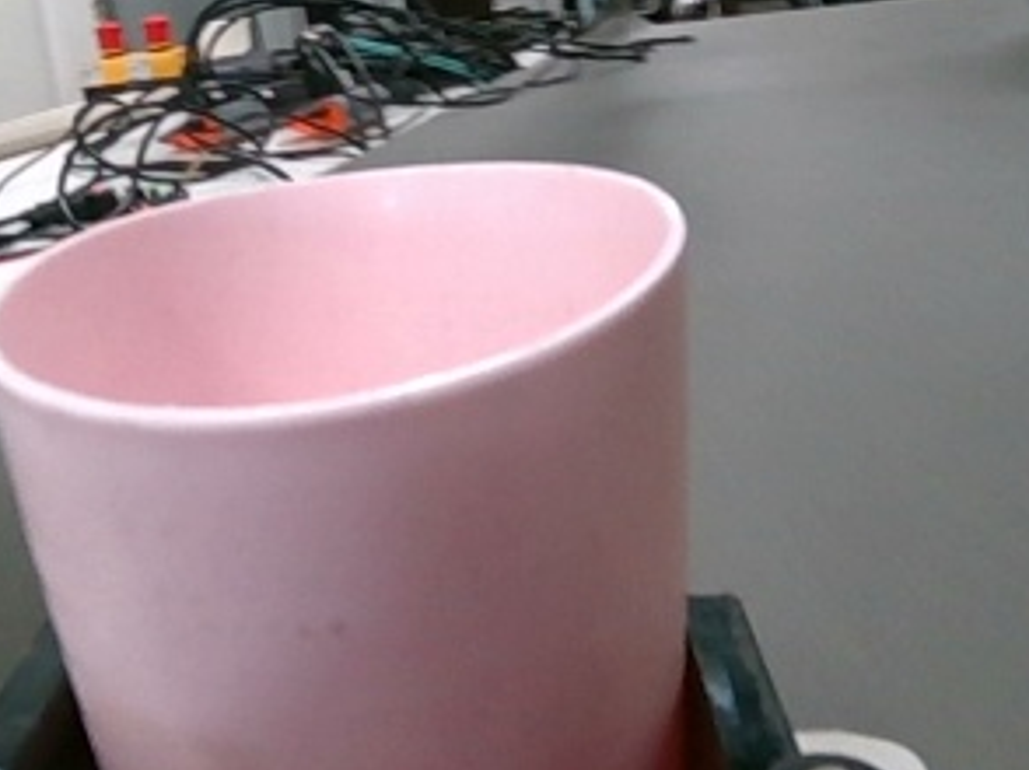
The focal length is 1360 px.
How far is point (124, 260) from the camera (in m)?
0.14
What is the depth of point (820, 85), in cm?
97.2
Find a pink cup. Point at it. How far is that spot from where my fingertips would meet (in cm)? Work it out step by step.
Where the fingertips would meet: pixel (405, 720), depth ≈ 16.4 cm
Pink cup: pixel (344, 435), depth ≈ 9.8 cm
Ahead = object depth - fingertip depth = 9.8 - 16.4 = -6.6 cm
Right of the fingertips ≈ 0.0 cm
Down from the fingertips ≈ -4.6 cm
Total distance = √(ahead² + right² + down²) = √((-6.6)² + 0.0² + (-4.6)²) = 8.0 cm
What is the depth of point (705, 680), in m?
0.14
